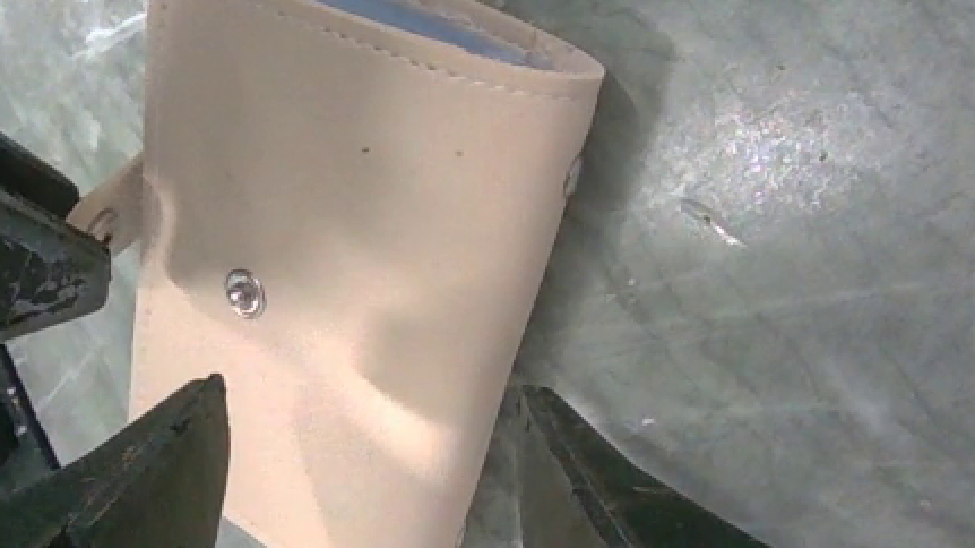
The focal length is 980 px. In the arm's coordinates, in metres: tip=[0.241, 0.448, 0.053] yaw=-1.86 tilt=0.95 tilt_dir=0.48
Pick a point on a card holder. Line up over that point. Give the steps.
Card holder: at (342, 189)
Going straight down, the gripper lands at: (425, 383)
Error right in the image ~ -0.011 m
Error up in the image ~ 0.031 m
Image right, in the arm's axes = (cos(yaw), sin(yaw)) = (cos(-1.86), sin(-1.86)) = (-0.285, -0.958)
Image up, in the arm's axes = (-sin(yaw), cos(yaw)) = (0.958, -0.285)
Move = error right * image right + error up * image up = -0.011 * (-0.285, -0.958) + 0.031 * (0.958, -0.285) = (0.033, 0.002) m
New position = tip + move = (0.241, 0.448) + (0.033, 0.002) = (0.274, 0.450) m
Length of the move = sqrt(0.033**2 + 0.002**2) = 0.033 m
Lined up already (within 0.02 m)? 0.033 >= 0.02, so no
